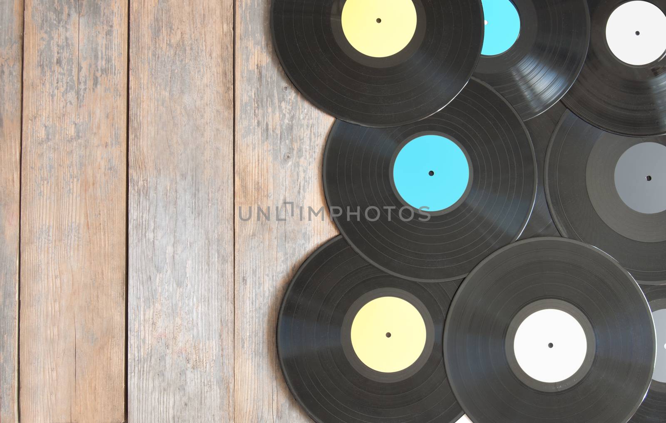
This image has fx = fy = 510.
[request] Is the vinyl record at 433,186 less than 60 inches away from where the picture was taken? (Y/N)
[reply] Y
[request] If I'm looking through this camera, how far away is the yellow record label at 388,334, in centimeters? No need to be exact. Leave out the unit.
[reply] 70
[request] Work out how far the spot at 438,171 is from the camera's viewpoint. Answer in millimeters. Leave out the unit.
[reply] 707
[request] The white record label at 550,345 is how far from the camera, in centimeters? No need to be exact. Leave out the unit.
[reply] 71
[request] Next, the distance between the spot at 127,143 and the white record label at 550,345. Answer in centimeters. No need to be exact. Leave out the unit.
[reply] 65
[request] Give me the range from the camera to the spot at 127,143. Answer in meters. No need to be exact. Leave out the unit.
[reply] 0.71
